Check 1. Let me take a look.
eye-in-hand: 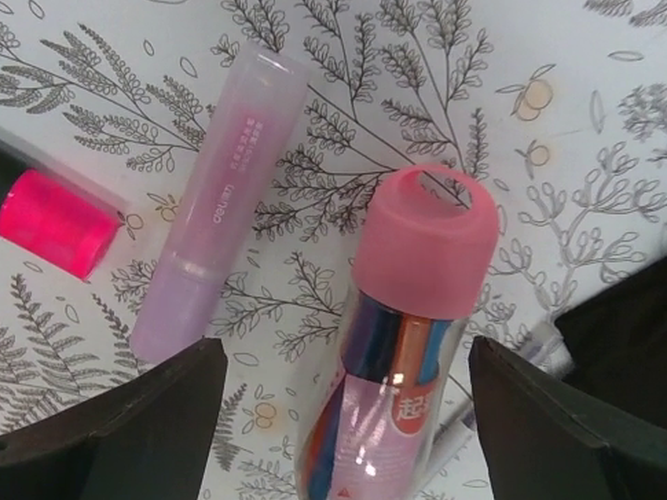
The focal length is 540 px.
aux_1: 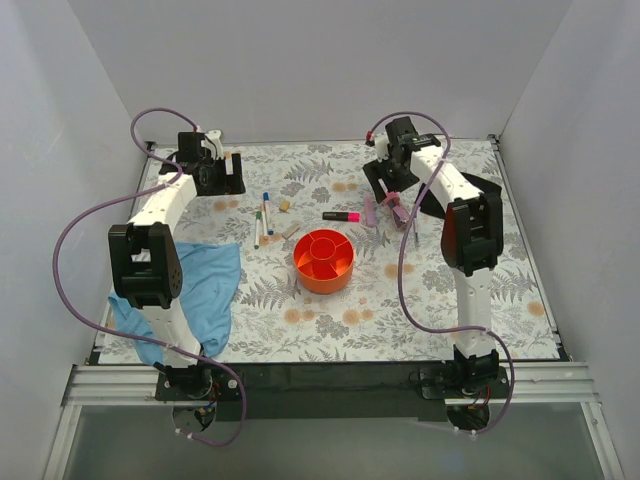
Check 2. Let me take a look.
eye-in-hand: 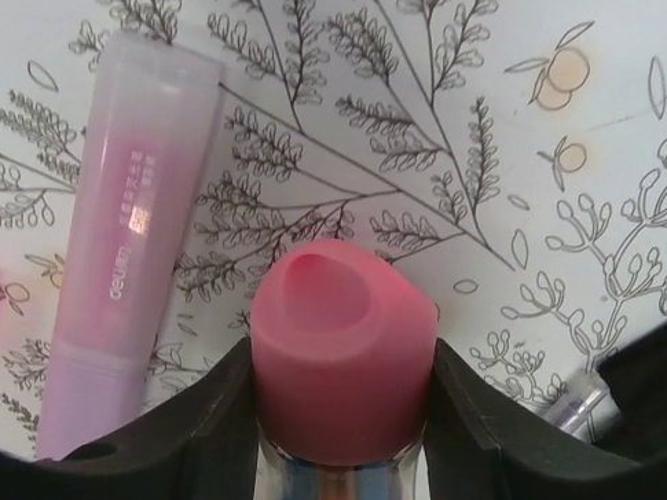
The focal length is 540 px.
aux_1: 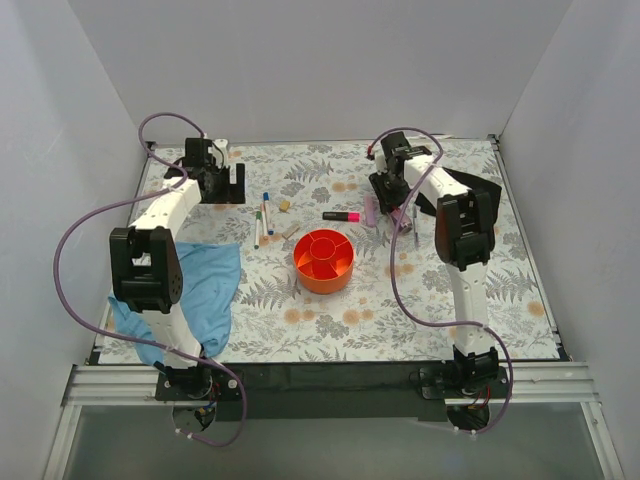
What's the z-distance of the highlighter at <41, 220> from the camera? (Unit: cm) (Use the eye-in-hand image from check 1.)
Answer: 18.0 centimeters
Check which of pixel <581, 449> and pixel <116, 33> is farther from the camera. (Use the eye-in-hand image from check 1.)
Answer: pixel <116, 33>
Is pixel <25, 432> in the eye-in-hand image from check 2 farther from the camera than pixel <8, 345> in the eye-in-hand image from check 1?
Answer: nope
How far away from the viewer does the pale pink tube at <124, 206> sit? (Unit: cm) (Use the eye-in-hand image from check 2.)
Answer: 11.6 centimeters
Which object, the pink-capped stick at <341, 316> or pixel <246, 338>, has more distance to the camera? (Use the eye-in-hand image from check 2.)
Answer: pixel <246, 338>
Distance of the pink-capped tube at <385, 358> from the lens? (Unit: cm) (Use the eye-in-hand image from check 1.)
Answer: 16.9 centimeters
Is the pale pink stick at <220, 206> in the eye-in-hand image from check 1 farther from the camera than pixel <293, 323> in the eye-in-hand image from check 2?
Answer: yep
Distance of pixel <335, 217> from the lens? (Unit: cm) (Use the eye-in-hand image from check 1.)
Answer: 19.5 centimeters
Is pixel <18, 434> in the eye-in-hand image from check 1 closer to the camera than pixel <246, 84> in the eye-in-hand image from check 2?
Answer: yep
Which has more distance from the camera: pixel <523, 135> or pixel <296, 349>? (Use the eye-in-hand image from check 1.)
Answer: pixel <296, 349>
